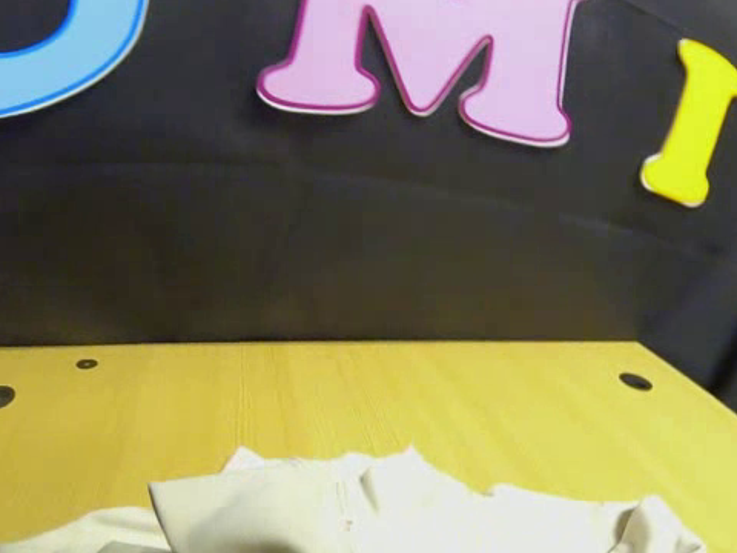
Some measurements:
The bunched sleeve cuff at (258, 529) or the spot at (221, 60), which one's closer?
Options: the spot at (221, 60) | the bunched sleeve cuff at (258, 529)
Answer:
the bunched sleeve cuff at (258, 529)
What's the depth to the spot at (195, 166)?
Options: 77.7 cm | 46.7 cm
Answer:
46.7 cm
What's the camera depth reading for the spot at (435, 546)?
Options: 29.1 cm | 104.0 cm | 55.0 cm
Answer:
29.1 cm
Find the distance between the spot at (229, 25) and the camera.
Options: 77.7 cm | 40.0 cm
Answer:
40.0 cm
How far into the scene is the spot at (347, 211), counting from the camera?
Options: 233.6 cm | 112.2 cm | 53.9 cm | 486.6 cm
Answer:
53.9 cm
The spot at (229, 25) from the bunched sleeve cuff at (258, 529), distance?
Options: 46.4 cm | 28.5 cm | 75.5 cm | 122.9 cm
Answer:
46.4 cm
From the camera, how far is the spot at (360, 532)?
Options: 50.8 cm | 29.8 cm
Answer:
29.8 cm
